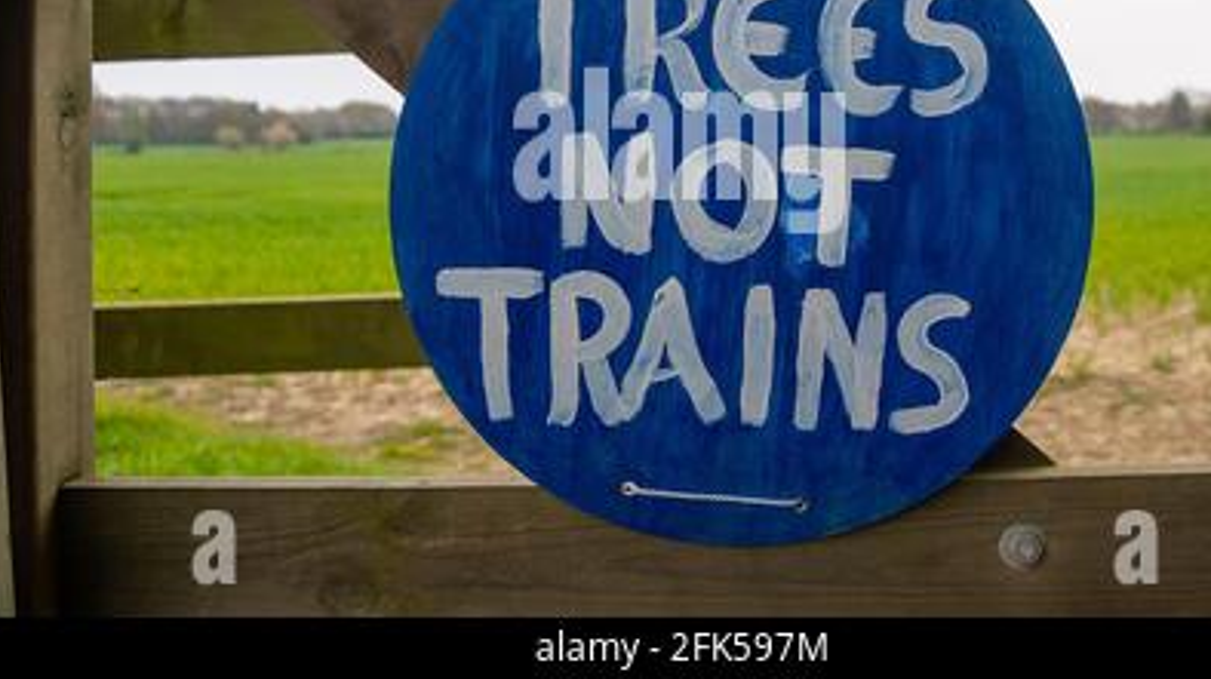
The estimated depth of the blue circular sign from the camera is 1.14m.
